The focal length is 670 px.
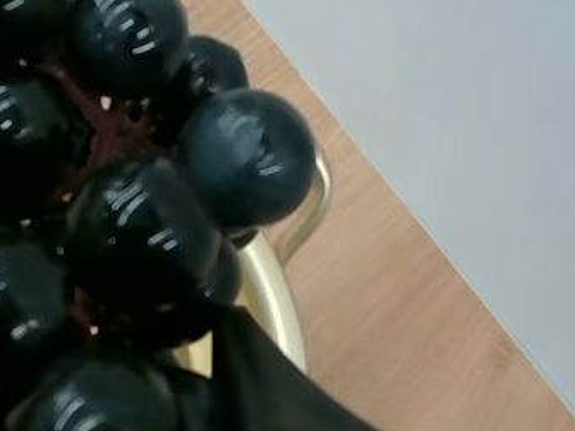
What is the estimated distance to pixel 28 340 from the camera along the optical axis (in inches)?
3.29

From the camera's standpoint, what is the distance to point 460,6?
0.867 feet

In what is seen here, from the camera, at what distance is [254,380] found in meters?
0.090

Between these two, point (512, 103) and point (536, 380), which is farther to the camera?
point (536, 380)

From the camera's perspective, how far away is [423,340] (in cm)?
32.0

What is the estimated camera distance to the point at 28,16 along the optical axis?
0.090m

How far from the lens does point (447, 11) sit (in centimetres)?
26.9

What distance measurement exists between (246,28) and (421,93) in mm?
99

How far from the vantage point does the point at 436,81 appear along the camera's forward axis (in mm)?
292

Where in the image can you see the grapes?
(91,186)

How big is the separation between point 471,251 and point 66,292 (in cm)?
26.9

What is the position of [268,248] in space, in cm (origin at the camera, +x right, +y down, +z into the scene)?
(-0.6, 1.0, 21.4)

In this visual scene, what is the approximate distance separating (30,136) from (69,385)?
0.114 feet

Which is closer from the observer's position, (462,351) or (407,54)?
(407,54)

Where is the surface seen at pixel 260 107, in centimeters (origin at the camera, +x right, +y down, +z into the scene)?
(-0.4, -1.6, 9.9)

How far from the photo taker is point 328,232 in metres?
0.317

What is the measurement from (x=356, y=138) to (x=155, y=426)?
0.273 metres

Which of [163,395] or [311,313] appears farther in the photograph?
[311,313]
